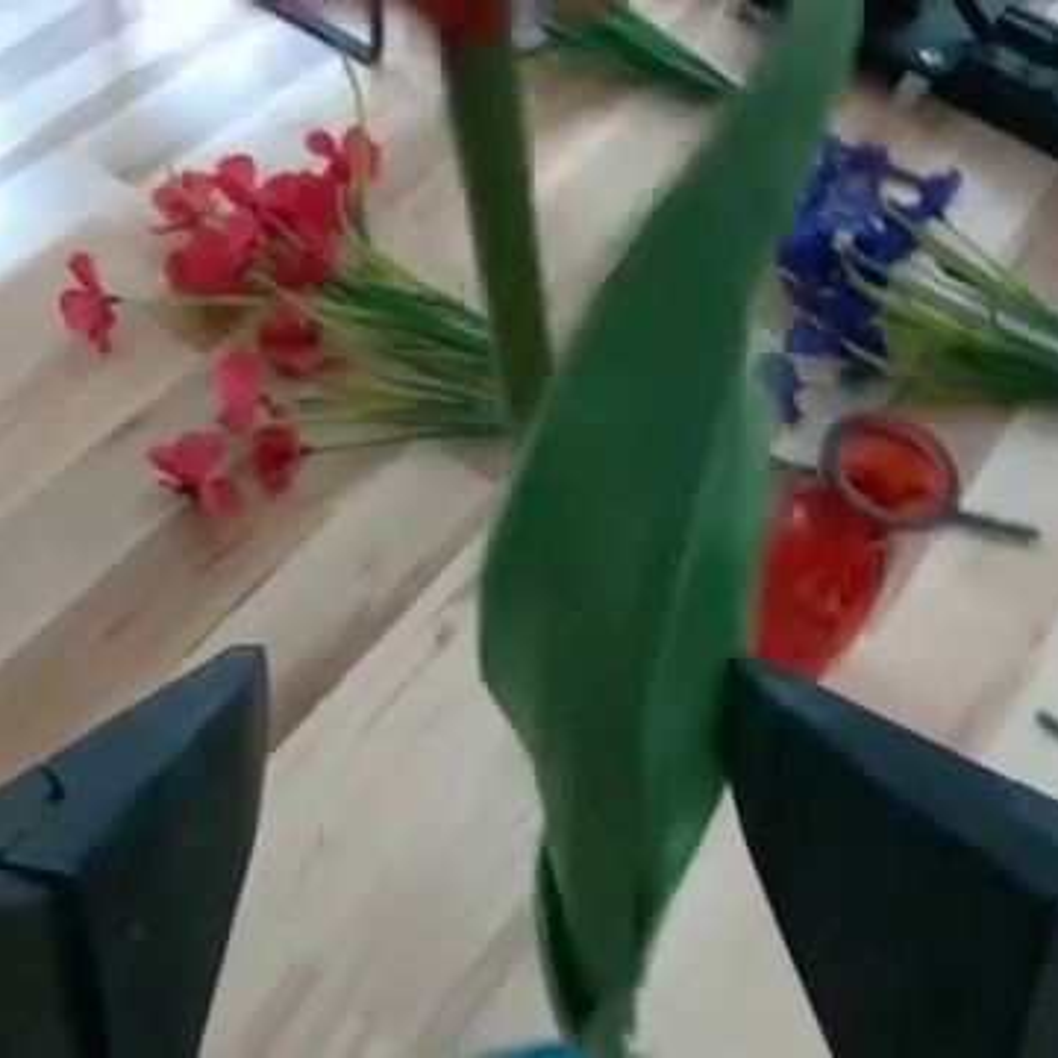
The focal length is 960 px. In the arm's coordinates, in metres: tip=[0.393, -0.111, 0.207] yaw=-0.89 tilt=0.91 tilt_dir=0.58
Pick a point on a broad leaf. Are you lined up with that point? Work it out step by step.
Broad leaf: pixel (630, 527)
Going straight down, the gripper lands at: (511, 701)
Error right in the image ~ 0.008 m
Error up in the image ~ 0.009 m
Image right, in the arm's axes = (cos(yaw), sin(yaw)) = (cos(-0.89), sin(-0.89)) = (0.629, -0.777)
Image up, in the arm's axes = (-sin(yaw), cos(yaw)) = (0.777, 0.629)
Move = error right * image right + error up * image up = 0.008 * (0.629, -0.777) + 0.009 * (0.777, 0.629) = (0.012, -0.001) m
Target = tip + move = (0.393, -0.111) + (0.012, -0.001) = (0.405, -0.112) m
Distance to move = sqrt(0.012**2 + (-0.001)**2) = 0.012 m
Lined up (within 0.02 m)? 0.012 < 0.02, so yes
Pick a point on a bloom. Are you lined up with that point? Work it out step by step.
Bloom: pixel (86, 304)
Going straight down, the gripper lands at: (511, 701)
Error right in the image ~ -0.117 m
Error up in the image ~ 0.222 m
Image right, in the arm's axes = (cos(yaw), sin(yaw)) = (cos(-0.89), sin(-0.89)) = (0.629, -0.777)
Image up, in the arm's axes = (-sin(yaw), cos(yaw)) = (0.777, 0.629)
Move = error right * image right + error up * image up = -0.117 * (0.629, -0.777) + 0.222 * (0.777, 0.629) = (0.099, 0.231) m
Target = tip + move = (0.393, -0.111) + (0.099, 0.231) = (0.492, 0.120) m
Distance to move = sqrt(0.099**2 + 0.231**2) = 0.251 m
Lined up (within 0.02 m)? 0.251 >= 0.02, so no
